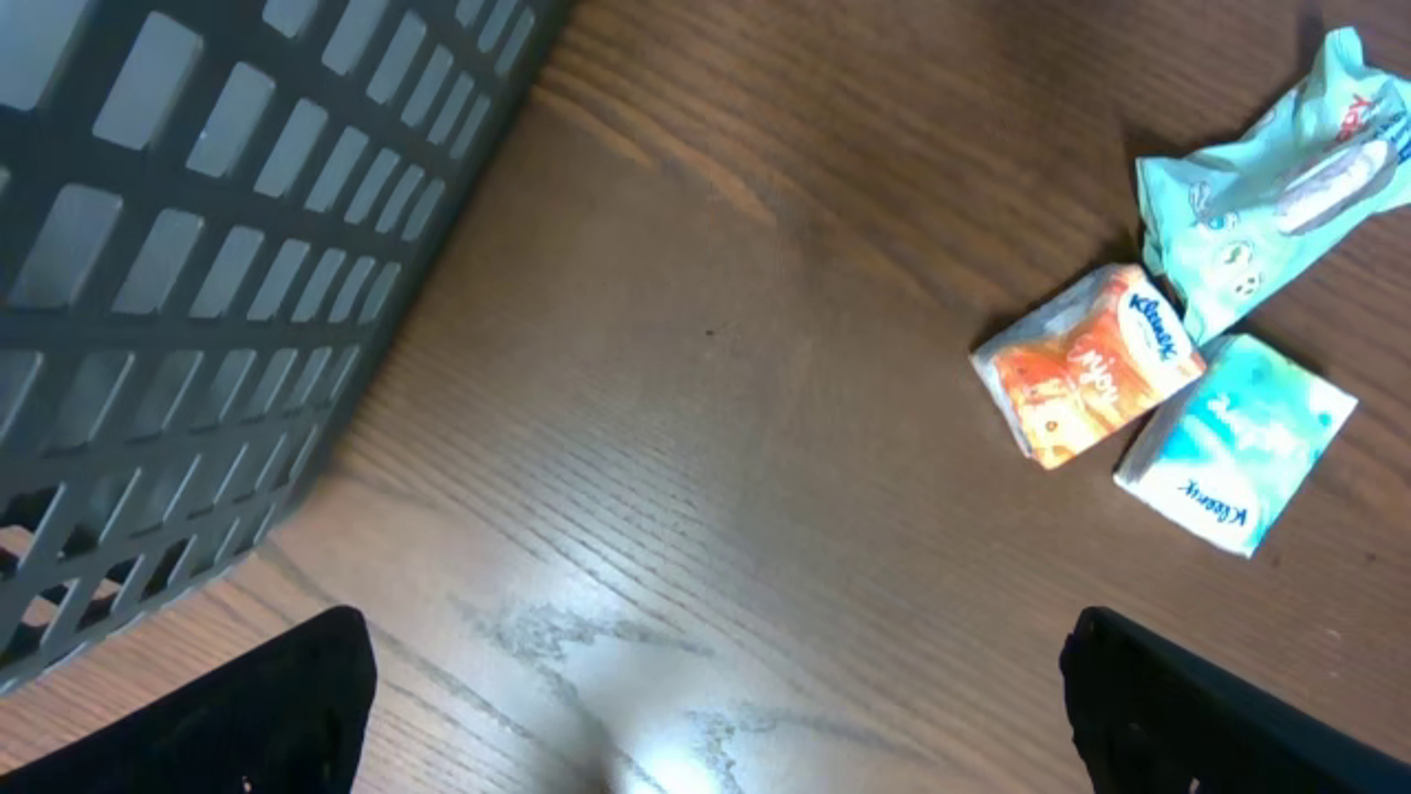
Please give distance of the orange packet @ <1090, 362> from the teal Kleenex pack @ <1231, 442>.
2.5 inches
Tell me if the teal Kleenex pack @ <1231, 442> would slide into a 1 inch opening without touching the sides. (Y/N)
N
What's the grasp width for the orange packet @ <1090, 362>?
2.9 inches
